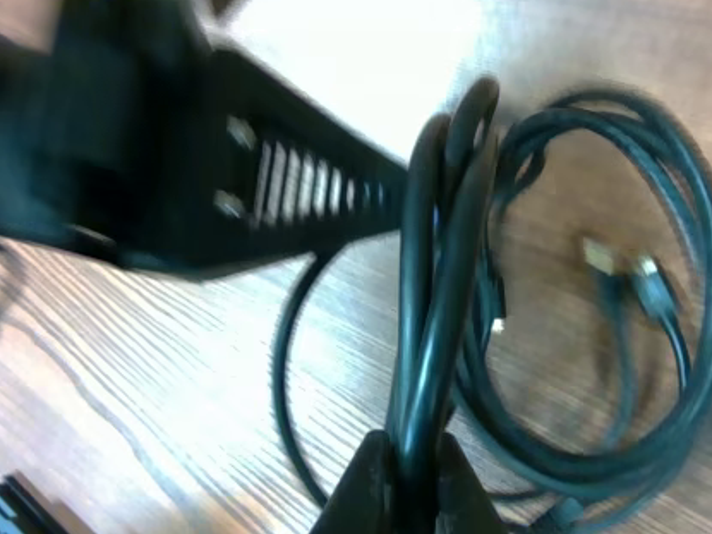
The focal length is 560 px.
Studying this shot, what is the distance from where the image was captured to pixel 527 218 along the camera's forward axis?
264 millimetres

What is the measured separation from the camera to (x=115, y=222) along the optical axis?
0.147 m

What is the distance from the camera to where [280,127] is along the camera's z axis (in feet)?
0.536

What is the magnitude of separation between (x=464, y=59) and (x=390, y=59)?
44 mm

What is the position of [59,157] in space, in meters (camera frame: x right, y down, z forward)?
(-0.066, -0.025, 0.131)

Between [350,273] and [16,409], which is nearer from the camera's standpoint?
[350,273]

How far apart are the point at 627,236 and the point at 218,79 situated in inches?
7.23

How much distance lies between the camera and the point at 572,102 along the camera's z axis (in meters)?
0.251

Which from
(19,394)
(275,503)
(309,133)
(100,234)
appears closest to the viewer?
(100,234)

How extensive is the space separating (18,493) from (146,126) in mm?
473

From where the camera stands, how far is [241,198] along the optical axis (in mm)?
158

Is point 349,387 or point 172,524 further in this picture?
point 172,524

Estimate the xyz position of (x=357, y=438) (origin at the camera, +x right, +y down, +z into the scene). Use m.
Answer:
(0.002, 0.097, 0.319)

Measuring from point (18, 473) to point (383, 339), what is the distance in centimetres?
39.0

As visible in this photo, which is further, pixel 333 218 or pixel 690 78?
pixel 690 78

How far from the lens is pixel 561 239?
10.04 inches

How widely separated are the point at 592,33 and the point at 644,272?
11.3 cm

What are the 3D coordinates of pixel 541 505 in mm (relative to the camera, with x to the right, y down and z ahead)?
(89, 114, 260)

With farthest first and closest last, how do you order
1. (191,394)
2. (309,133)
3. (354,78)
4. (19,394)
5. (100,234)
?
(19,394), (191,394), (354,78), (309,133), (100,234)

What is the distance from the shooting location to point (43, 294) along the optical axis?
486 mm

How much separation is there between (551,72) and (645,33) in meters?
0.044

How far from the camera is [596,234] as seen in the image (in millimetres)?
246

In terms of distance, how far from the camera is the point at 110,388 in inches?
17.28
